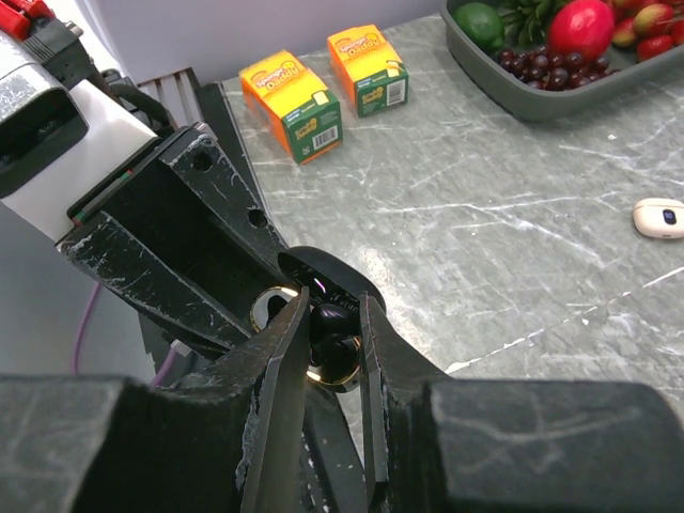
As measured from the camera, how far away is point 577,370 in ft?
1.296

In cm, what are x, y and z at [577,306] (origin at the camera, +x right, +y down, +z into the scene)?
(23.2, 5.3, 42.4)

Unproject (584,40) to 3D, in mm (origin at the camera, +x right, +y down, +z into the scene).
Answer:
(296, -270, 524)

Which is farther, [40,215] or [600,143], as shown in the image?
[600,143]

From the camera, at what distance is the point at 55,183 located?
15.8cm

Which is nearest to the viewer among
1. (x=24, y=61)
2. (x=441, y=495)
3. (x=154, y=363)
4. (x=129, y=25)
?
(x=441, y=495)

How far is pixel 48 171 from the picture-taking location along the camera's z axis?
0.155 meters

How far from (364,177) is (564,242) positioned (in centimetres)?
24.0

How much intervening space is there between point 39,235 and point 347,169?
38.3 cm

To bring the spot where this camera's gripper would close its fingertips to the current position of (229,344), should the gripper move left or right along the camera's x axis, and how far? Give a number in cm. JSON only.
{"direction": "left", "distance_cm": 4.5}

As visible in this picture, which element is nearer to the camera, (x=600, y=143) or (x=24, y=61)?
(x=24, y=61)

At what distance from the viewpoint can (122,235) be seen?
0.158 m

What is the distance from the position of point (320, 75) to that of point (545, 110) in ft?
1.030

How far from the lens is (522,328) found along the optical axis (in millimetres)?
418

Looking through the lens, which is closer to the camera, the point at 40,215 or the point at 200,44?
the point at 40,215

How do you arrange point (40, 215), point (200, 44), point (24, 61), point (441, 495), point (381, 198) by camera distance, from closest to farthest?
point (441, 495) → point (24, 61) → point (40, 215) → point (381, 198) → point (200, 44)

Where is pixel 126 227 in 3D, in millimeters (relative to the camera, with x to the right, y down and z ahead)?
(-91, -11, 169)

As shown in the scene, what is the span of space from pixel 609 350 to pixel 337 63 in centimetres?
48.0

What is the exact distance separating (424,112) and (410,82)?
61mm

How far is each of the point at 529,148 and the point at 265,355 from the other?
0.520 meters

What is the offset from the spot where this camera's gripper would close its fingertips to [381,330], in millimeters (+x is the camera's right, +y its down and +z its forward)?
(13, 1, -41)

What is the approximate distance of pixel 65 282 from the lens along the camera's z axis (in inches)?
18.56

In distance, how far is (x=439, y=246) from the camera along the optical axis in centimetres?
46.7

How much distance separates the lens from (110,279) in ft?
0.518

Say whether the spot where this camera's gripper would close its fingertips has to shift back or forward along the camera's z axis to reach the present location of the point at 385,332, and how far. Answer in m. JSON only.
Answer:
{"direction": "back", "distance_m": 0.043}

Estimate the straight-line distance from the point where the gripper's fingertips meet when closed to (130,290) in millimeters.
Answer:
81

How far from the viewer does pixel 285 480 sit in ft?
0.294
